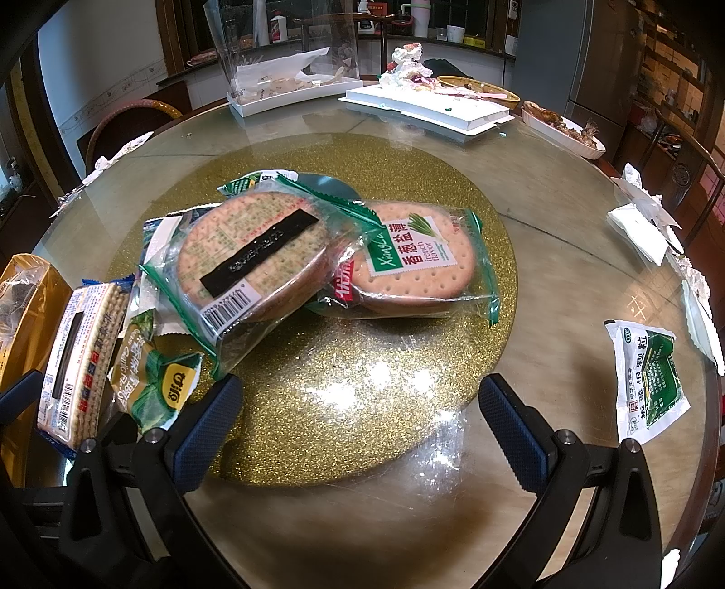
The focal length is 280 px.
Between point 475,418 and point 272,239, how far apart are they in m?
0.135

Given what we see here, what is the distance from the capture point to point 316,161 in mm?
240

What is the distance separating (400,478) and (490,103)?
52.6 cm

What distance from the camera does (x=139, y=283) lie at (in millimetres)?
120

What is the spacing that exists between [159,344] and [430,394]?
15.1 centimetres

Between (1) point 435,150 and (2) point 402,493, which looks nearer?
(2) point 402,493

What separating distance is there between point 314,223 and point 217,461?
0.401 feet

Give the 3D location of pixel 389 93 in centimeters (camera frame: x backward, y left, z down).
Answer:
(-33.9, -4.5, -31.3)

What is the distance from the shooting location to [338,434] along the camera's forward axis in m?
0.113

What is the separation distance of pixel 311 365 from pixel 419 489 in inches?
3.26

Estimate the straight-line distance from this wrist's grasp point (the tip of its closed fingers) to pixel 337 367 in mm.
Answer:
13

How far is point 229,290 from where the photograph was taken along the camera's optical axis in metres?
0.103

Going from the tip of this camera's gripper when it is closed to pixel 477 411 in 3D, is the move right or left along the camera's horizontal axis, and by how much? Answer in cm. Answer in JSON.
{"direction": "right", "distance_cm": 6.2}

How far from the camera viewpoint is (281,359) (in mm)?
133

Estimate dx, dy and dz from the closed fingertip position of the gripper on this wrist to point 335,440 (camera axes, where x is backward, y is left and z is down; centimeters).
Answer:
(1.7, 1.2, 2.6)

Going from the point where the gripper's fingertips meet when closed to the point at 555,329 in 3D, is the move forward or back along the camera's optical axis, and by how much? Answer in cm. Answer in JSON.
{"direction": "forward", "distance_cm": 2.9}

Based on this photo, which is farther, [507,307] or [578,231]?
[578,231]

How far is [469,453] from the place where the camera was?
11.9cm

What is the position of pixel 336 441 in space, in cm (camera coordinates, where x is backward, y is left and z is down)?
(-11.2, 1.1, 6.3)

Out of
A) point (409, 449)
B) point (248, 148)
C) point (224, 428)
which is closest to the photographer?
point (224, 428)

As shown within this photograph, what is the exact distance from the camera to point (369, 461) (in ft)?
0.350

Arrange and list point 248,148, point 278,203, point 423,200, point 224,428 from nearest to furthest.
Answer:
point 224,428, point 278,203, point 423,200, point 248,148

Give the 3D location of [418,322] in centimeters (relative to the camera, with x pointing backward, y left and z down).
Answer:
(-14.4, -3.0, 1.2)

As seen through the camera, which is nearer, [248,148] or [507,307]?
[507,307]

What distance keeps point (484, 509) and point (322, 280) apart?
0.140 m

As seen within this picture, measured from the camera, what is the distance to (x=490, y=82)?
113.6 cm

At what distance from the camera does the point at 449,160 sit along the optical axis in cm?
27.7
